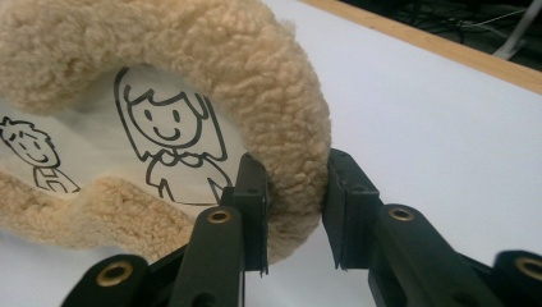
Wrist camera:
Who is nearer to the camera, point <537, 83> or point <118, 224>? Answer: Point <118, 224>.
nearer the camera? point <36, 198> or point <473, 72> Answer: Point <36, 198>.
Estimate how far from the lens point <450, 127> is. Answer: 25.3 cm.
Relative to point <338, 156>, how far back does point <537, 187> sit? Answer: 11.8 cm.
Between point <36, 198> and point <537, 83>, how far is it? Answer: 43.7 cm.
